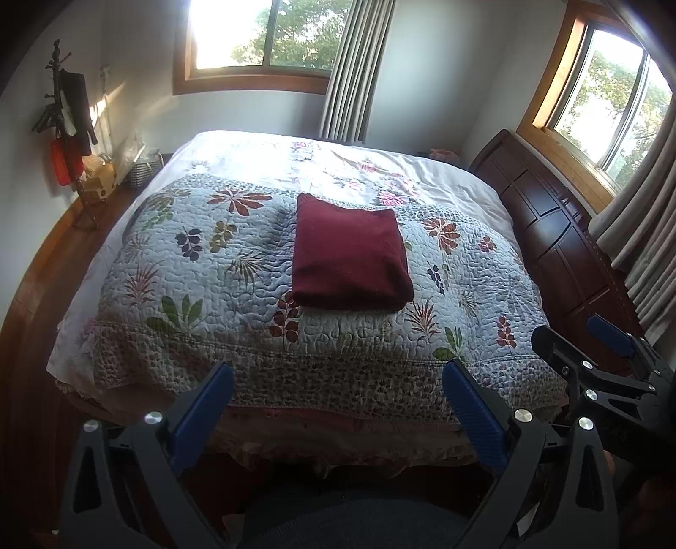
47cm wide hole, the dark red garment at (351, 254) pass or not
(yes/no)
Yes
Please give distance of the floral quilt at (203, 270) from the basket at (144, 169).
Best guess: 216.7cm.
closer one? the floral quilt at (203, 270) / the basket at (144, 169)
That's the floral quilt.
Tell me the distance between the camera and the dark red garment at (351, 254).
Depth: 50.2cm.
